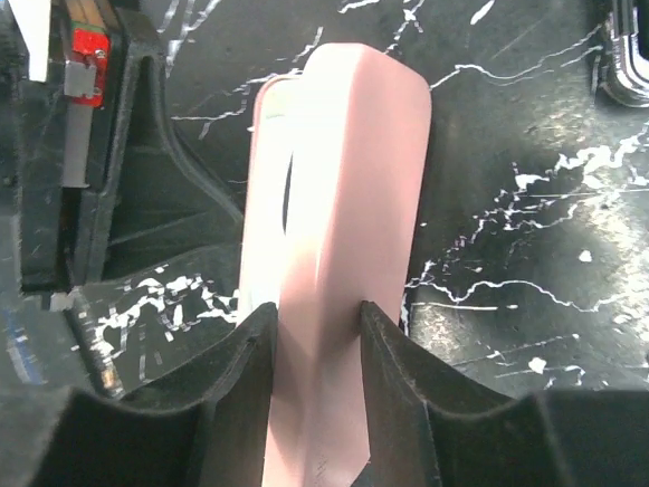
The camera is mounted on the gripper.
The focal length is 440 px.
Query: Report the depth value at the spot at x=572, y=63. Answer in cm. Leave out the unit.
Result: 16.1
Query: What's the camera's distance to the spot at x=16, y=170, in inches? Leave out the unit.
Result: 4.9
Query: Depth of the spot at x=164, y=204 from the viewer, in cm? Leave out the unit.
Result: 17.2
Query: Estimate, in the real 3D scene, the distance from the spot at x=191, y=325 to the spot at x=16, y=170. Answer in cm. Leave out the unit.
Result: 15.3
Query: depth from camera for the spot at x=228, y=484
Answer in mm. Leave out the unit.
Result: 67
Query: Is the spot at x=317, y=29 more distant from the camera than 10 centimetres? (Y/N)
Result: Y.
